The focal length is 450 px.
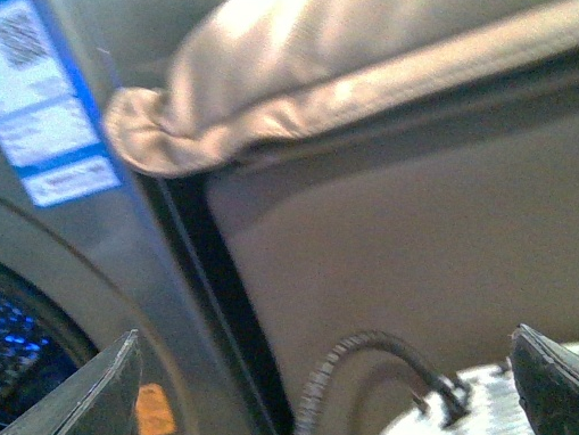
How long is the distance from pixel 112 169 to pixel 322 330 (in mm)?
201

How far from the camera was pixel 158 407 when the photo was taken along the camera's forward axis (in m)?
0.39

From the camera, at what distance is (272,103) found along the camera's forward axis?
0.27 metres

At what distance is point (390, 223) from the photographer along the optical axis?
311 mm

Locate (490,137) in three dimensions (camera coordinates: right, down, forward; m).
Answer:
(0.122, -0.049, 0.280)

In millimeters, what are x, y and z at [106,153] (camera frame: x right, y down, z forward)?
(-114, -40, 281)

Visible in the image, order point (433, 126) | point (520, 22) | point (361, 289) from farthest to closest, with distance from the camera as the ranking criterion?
point (361, 289) > point (433, 126) > point (520, 22)

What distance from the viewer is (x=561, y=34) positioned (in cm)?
23.4

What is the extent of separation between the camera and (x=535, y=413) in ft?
0.30

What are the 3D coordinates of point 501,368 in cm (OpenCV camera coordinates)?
(14.6, 10.4, 31.1)

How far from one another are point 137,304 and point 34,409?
0.28 m

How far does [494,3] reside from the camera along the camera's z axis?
0.24 meters

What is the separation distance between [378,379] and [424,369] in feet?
0.31

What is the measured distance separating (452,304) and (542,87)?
0.16 m

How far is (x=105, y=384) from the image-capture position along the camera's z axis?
83mm

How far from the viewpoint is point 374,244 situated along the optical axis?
0.32 meters

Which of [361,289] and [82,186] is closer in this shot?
[82,186]

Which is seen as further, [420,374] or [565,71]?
[420,374]

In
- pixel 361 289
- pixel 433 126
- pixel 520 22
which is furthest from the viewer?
pixel 361 289

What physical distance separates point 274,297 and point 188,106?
0.526 feet

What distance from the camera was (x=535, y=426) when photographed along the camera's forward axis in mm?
92

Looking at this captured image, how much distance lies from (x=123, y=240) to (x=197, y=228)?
0.06 meters

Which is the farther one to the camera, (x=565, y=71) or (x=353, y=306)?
(x=353, y=306)
